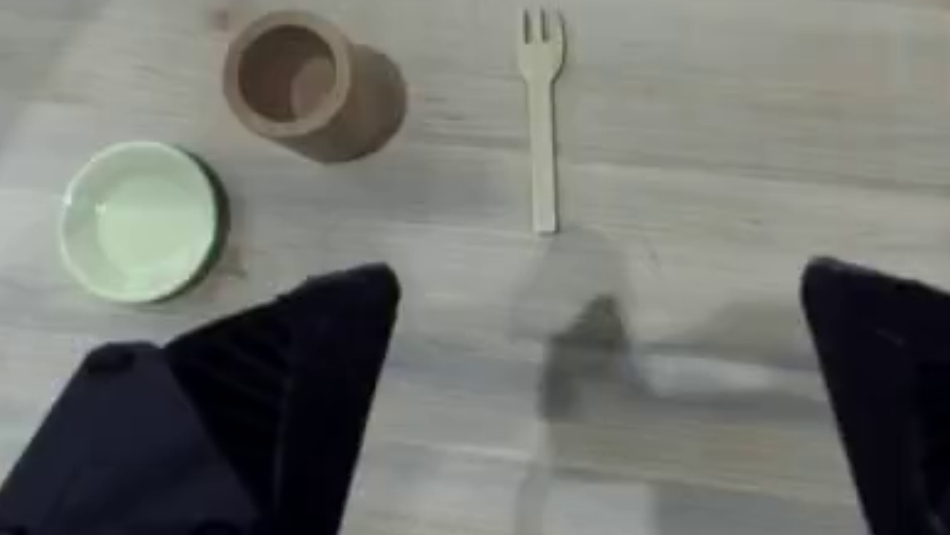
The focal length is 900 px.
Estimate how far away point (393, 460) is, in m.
0.424
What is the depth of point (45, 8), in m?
0.462
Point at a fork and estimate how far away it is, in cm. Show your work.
Pixel: (541, 38)
Opposite edges: (541, 11), (541, 231)
Apparent size = 231 - 11 = 220 px
Physical size ≈ 11.0 cm
Distance = focal length * physical size / apparent size = 900 * 11.0 / 220 = 45.0 cm
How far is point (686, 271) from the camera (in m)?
0.426
